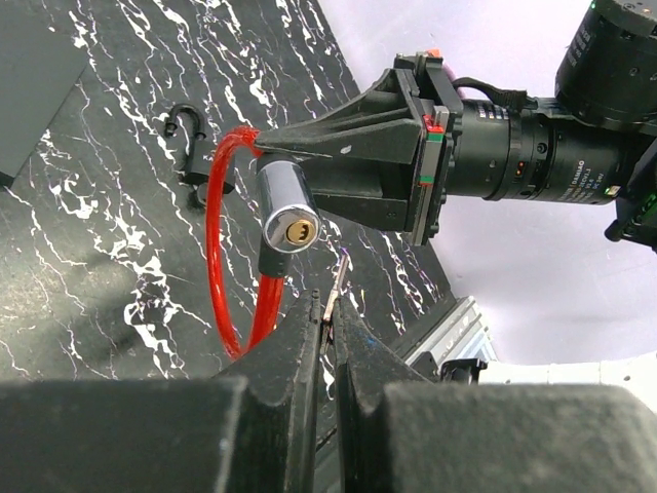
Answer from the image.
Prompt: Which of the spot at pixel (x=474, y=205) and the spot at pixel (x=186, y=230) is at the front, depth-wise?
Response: The spot at pixel (x=186, y=230).

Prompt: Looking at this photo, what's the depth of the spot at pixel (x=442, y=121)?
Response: About 0.213 m.

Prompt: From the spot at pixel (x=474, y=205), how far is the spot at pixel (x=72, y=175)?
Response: About 0.610 m.

